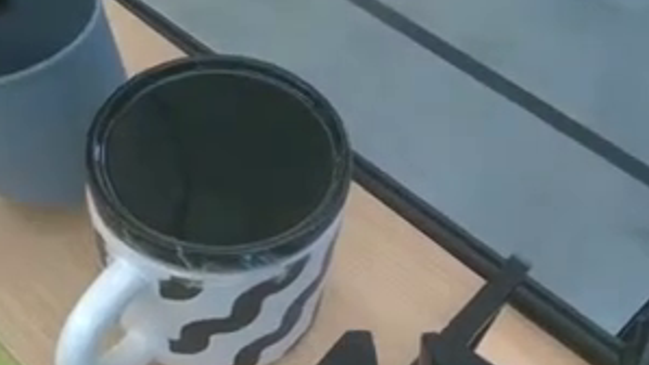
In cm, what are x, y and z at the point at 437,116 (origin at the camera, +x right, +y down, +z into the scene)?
(29.9, -17.1, 188.1)

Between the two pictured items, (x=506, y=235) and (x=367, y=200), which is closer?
(x=367, y=200)

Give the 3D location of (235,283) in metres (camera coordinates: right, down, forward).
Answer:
(-0.032, 0.037, 0.255)

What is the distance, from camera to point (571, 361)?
0.505 metres

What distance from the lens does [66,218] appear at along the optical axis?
36.9 cm

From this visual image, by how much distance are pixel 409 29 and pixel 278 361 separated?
1889mm

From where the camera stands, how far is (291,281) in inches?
10.61

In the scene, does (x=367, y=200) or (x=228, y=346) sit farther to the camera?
(x=367, y=200)

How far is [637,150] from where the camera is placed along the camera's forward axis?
1.884 metres

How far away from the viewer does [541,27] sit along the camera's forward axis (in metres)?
2.204

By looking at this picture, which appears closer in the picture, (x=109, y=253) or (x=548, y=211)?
(x=109, y=253)

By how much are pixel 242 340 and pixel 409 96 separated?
5.507ft

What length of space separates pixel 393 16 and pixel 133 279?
1984mm

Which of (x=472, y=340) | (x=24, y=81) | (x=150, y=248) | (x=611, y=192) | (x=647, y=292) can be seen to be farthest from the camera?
(x=611, y=192)

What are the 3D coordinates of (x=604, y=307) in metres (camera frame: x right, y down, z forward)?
(0.625, 0.278, 1.531)

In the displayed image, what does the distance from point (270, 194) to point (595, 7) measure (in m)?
2.301

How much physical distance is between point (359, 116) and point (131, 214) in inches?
63.32

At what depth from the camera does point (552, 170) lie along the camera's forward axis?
70.80 inches

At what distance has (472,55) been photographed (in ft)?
6.806

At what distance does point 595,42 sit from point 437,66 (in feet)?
1.807

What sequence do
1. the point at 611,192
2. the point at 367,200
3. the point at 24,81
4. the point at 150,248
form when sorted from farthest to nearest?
the point at 611,192 > the point at 367,200 > the point at 24,81 > the point at 150,248

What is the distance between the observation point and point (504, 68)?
6.714 feet

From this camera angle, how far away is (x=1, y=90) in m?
0.289
